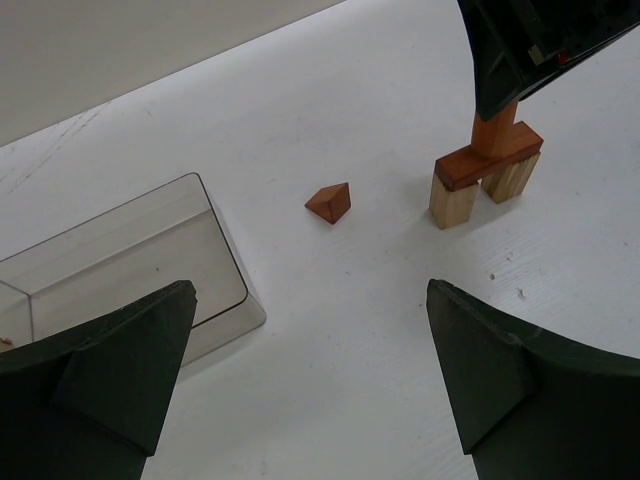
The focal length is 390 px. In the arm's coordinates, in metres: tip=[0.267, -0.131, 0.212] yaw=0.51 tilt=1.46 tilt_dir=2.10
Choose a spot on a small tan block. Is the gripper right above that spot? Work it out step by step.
Small tan block: at (452, 207)
Where the gripper would land: (352, 398)
Offset right in the picture: about 0.101 m
Offset up in the picture: about 0.151 m
Picture right, in the arm's axes = (cos(yaw), sin(yaw)) = (cos(0.51), sin(0.51)) = (0.873, 0.488)
Picture up, in the arm's axes = (-sin(yaw), cos(yaw)) = (-0.488, 0.873)
Move = offset right * picture right + offset up * picture up = 0.101 * (0.873, 0.488) + 0.151 * (-0.488, 0.873) = (0.014, 0.181) m
New position = tip + move = (0.267, -0.131) + (0.014, 0.181) = (0.281, 0.050) m
Length of the move = sqrt(0.014^2 + 0.181^2) = 0.182 m
Lined up (within 0.02 m)? 0.182 >= 0.02, so no
